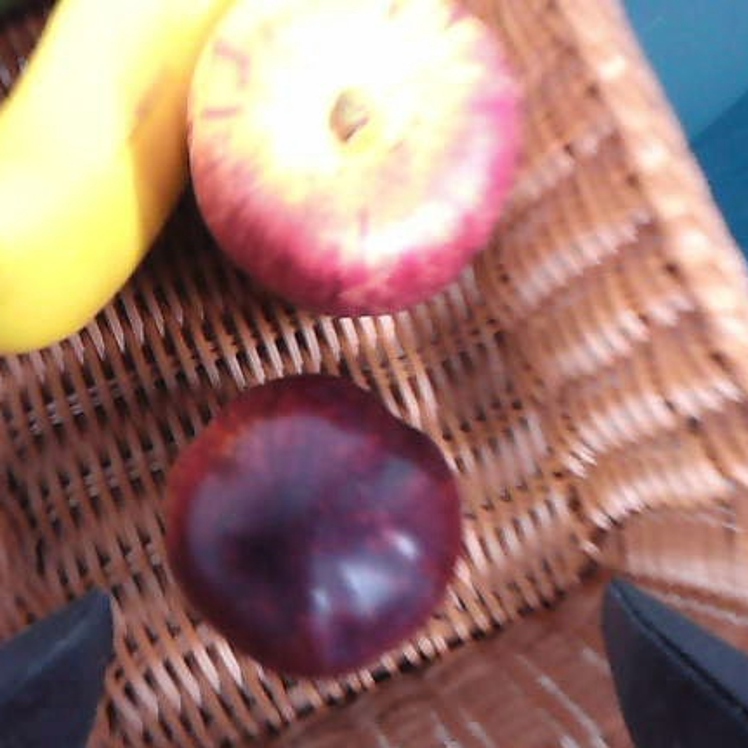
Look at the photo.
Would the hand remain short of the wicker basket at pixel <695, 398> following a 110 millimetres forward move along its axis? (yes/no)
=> No.
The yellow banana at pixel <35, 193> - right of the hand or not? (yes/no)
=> No.
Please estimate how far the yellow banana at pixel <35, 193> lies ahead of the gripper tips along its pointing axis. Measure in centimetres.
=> 4.4 centimetres.
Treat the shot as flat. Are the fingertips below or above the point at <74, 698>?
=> Above.
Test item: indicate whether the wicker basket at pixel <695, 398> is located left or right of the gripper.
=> Right.
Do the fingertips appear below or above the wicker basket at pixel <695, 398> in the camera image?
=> Below.
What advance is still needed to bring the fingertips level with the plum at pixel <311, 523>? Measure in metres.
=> 0.017 metres.
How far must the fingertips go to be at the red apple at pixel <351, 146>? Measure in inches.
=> 3.3 inches.
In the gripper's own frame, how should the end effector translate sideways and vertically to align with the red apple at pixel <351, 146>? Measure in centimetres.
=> 0.3 centimetres left, 6.7 centimetres up.
